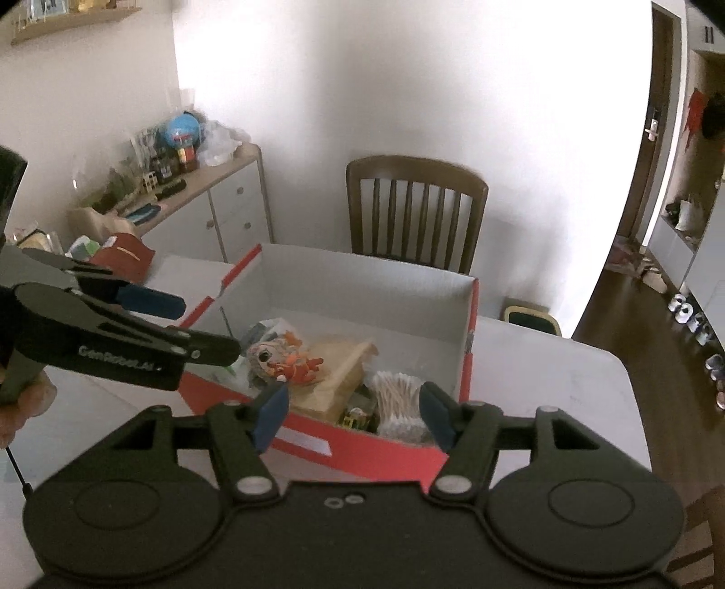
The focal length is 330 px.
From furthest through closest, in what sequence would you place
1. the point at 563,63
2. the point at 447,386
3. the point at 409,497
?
the point at 563,63, the point at 447,386, the point at 409,497

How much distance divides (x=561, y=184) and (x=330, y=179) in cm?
78.5

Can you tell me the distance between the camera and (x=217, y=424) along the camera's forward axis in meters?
0.081

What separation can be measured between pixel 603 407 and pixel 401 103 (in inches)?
37.30

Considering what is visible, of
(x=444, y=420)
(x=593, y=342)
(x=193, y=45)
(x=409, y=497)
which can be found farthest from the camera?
(x=593, y=342)

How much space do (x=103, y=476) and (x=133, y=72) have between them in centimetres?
130.1

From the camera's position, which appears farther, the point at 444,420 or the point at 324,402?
the point at 324,402

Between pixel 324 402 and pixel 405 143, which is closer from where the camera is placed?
pixel 324 402

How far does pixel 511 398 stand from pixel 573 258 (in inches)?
36.82

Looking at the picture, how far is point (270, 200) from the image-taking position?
1243 millimetres

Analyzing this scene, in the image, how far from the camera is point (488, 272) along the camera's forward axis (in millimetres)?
1173

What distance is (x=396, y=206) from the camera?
110.4 cm

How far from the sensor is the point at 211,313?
1.158 feet

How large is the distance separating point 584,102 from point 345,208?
35.64 inches

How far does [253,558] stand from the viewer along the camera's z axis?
0.124ft

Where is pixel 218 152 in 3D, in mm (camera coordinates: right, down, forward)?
(-475, -544, 1014)

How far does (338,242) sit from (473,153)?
1.994 ft

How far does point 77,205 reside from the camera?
67.4 centimetres

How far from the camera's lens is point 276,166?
1.140 meters

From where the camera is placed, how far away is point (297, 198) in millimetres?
1205

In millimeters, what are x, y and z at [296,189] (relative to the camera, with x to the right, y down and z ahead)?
(-218, -442, 1184)

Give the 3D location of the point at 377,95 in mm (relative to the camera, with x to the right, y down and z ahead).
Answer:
(68, -654, 884)

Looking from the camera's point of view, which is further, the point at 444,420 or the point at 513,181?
the point at 513,181
